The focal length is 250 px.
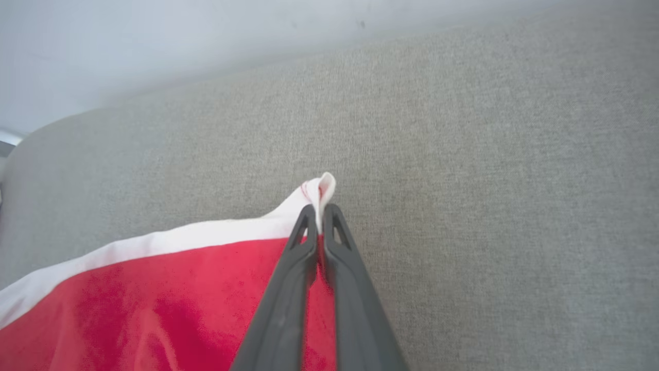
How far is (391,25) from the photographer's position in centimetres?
31.4

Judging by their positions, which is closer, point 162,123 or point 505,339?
point 505,339

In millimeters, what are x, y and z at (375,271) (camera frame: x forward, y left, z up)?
(148, -28, -51)

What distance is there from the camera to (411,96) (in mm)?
182

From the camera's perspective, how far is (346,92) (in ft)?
0.658

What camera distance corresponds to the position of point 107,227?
0.727ft

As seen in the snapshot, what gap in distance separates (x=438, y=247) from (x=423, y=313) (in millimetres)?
36

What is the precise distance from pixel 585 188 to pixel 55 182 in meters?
0.475

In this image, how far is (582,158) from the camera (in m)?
0.137

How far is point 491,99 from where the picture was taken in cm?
16.5

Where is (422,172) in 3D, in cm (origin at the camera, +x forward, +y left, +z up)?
(15.9, -6.0, 0.8)

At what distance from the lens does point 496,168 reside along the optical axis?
149 millimetres

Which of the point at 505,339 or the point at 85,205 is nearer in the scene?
the point at 505,339

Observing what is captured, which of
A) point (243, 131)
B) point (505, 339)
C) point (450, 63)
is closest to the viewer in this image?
point (505, 339)

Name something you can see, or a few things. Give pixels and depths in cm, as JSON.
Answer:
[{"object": "pale wall", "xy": [154, 51], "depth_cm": 38.6}]

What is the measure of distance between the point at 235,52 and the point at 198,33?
53 millimetres

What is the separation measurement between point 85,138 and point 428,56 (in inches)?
14.81

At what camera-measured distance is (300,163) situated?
186 mm
